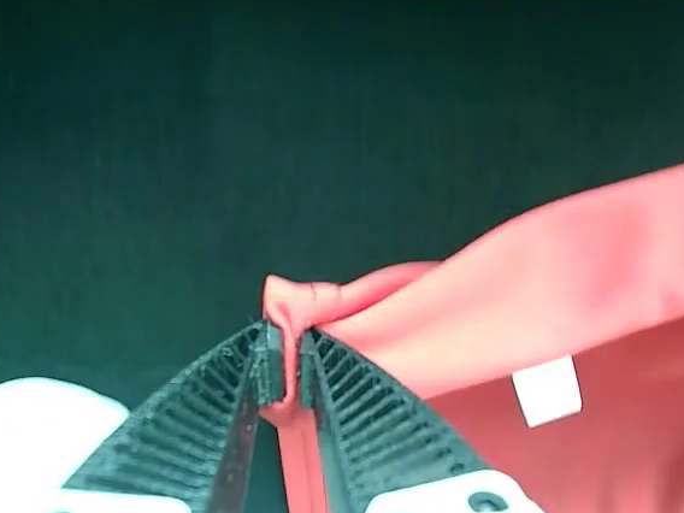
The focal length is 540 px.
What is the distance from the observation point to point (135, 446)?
0.288 ft

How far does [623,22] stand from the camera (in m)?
0.310

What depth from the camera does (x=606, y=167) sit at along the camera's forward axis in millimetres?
290

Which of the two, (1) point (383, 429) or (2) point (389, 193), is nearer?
(1) point (383, 429)

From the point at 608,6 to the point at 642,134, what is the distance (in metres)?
0.082

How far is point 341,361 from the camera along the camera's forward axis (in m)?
0.118

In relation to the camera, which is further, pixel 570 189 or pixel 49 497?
pixel 570 189

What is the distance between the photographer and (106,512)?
71mm

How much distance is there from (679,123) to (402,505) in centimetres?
29.4

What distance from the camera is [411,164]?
0.311 m

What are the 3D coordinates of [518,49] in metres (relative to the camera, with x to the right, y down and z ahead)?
(0.102, -0.120, 0.317)

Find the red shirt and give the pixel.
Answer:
(543, 298)

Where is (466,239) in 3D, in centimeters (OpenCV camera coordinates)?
(6.8, -0.9, 29.4)

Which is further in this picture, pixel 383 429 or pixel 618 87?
pixel 618 87

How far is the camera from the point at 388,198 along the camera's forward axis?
1.010 feet

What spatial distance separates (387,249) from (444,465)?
0.708 ft

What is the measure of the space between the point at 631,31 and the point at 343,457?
31.6cm

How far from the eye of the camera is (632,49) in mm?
304
